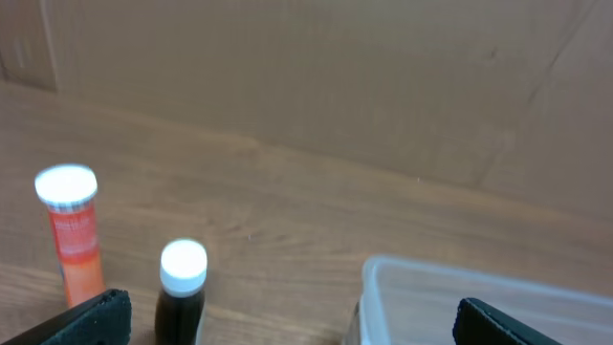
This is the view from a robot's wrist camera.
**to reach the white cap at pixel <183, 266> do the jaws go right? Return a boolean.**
False

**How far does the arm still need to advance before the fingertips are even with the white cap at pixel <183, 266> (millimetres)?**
110 millimetres

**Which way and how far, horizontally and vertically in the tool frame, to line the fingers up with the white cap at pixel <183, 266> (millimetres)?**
71 millimetres left / 74 millimetres down

